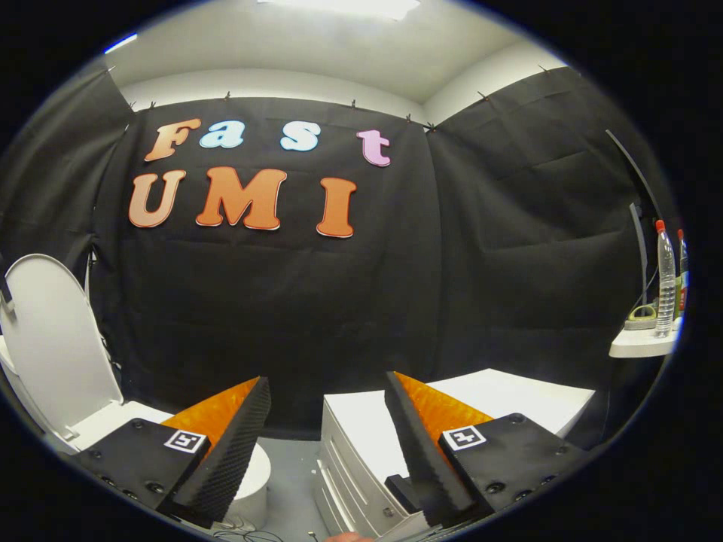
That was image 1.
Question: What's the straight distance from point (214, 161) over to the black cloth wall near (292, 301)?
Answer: 85.6 centimetres

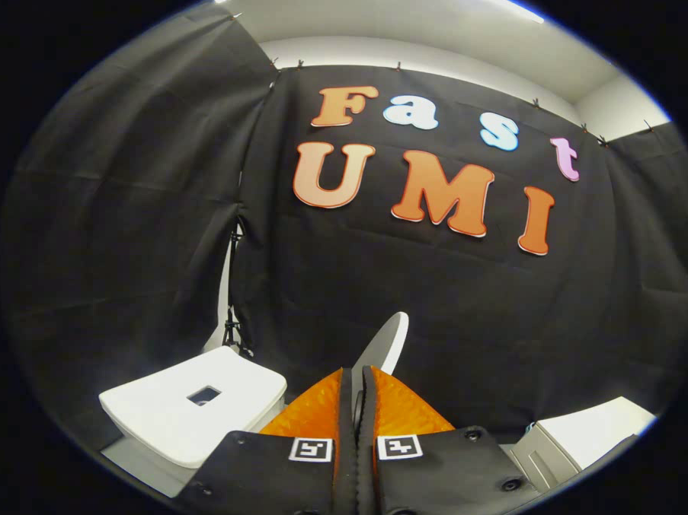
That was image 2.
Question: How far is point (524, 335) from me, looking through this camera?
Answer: 76.4 centimetres

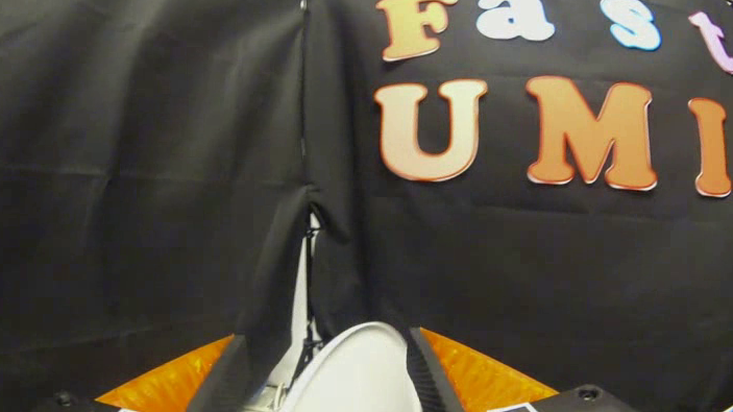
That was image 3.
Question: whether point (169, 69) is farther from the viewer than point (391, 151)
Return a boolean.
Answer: false

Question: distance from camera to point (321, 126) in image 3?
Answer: 106.0 centimetres

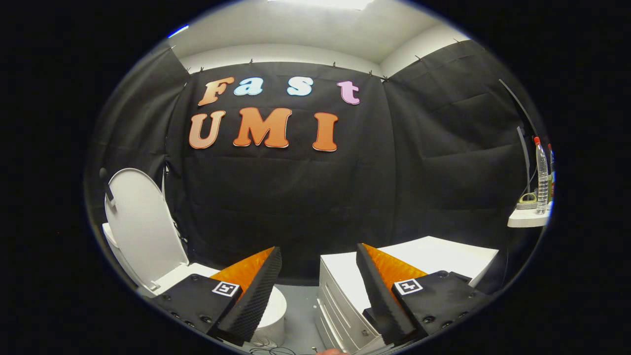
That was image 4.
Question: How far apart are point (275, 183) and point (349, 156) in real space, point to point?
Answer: 52.8 centimetres

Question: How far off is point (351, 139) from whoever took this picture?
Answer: 105.9 centimetres

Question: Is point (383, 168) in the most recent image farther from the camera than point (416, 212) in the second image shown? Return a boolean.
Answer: true

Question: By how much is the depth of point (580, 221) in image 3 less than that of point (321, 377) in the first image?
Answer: 24.4 centimetres

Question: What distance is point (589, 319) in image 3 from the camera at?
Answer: 73.2 centimetres

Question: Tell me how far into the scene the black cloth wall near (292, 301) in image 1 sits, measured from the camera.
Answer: 97.3 centimetres

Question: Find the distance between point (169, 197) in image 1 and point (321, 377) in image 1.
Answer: 121.3 centimetres

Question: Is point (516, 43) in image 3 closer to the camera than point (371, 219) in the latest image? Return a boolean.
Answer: true

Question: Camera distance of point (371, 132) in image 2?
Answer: 88.8 centimetres

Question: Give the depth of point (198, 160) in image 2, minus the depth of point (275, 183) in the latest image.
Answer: -25.5 centimetres

